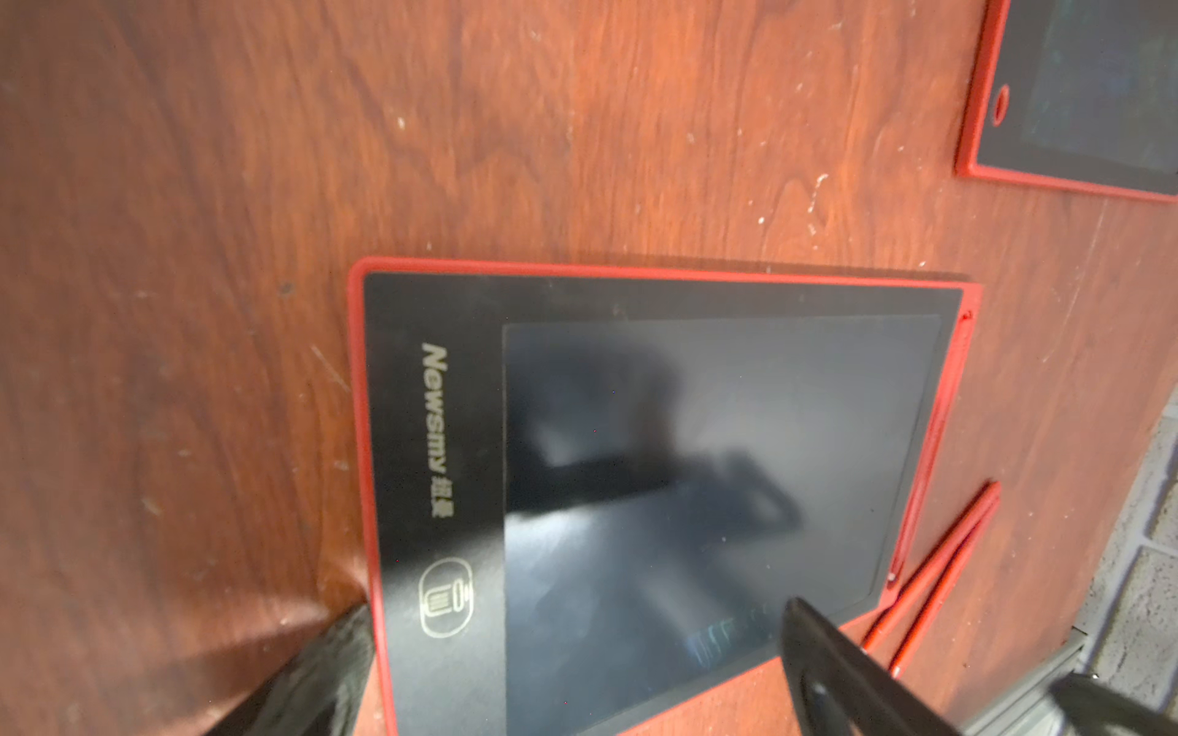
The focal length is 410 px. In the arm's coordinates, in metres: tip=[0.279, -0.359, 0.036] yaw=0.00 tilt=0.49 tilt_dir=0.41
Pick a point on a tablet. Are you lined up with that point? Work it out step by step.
Tablet: pixel (648, 451)
Spot straight below the gripper: (558, 571)
Gap right in the picture ≈ 0.026 m
Gap up in the picture ≈ 0.026 m
Picture right, in the arm's axes = (cos(yaw), sin(yaw)) = (cos(0.00), sin(0.00)) = (1.000, 0.000)
Picture up, in the arm's axes = (-sin(yaw), cos(yaw)) = (0.000, 1.000)
Move = gap right × picture right + gap up × picture up = 0.026 × (1.000, 0.000) + 0.026 × (0.000, 1.000) = (0.026, 0.026) m
Target = tip + move = (0.279, -0.359) + (0.026, 0.026) = (0.305, -0.333) m
Distance to move = √(0.026² + 0.026²) = 0.037 m
Lined up (within 0.02 m)? 0.037 ≥ 0.02, so no
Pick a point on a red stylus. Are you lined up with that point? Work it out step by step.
Red stylus: pixel (942, 565)
Spot straight below the gripper: (558, 571)
Gap right in the picture ≈ 0.212 m
Gap up in the picture ≈ -0.072 m
Picture right, in the arm's axes = (cos(yaw), sin(yaw)) = (cos(0.00), sin(0.00)) = (1.000, 0.000)
Picture up, in the arm's axes = (-sin(yaw), cos(yaw)) = (0.000, 1.000)
Move = gap right × picture right + gap up × picture up = 0.212 × (1.000, 0.000) + (-0.072) × (0.000, 1.000) = (0.212, -0.072) m
Target = tip + move = (0.279, -0.359) + (0.212, -0.072) = (0.491, -0.431) m
Distance to move = √(0.212² + (-0.072)²) = 0.224 m
Lined up (within 0.02 m)? 0.224 ≥ 0.02, so no
